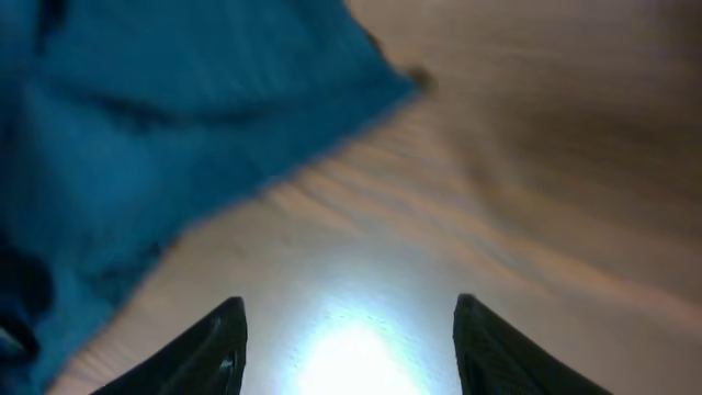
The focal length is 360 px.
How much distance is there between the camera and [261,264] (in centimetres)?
24.1

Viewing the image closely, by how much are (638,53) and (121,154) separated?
35.5 centimetres

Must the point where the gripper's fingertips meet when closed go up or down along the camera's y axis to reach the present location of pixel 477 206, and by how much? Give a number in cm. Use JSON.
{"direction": "up", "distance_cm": 2.9}

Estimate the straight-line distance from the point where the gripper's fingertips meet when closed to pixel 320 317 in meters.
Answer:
0.137

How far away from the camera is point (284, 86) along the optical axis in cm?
24.5

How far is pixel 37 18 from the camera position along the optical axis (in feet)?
1.084

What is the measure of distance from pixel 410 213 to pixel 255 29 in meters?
0.174

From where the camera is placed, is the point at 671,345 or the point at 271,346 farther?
the point at 271,346

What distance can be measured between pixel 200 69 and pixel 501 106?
217mm

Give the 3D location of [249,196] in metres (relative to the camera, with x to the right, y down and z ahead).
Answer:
(-0.069, 0.001, 0.248)

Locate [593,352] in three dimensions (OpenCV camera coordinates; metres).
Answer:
(0.121, 0.077, 0.174)

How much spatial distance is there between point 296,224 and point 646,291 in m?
0.190

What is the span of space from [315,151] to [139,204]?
0.515 feet

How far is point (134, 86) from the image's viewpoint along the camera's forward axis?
29.3 cm

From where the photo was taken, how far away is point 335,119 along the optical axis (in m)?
0.231

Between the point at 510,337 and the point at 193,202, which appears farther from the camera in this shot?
the point at 193,202

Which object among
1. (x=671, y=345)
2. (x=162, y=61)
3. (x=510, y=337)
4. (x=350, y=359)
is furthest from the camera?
(x=162, y=61)

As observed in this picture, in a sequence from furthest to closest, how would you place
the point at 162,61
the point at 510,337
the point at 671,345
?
the point at 162,61, the point at 671,345, the point at 510,337

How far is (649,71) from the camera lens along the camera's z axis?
17.4cm

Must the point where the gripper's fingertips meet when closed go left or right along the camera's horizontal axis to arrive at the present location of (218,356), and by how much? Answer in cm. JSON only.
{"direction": "left", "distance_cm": 2.7}

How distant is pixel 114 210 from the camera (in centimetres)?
29.1

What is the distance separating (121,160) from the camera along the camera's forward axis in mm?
292

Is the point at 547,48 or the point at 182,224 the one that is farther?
the point at 182,224

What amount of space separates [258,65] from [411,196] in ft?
0.476

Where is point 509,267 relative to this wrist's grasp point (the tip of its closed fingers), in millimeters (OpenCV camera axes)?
(87, 3, 95)

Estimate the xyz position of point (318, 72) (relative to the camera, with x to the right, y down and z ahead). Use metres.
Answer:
(-0.019, -0.082, 0.237)

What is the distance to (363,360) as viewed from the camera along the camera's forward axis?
21.3cm
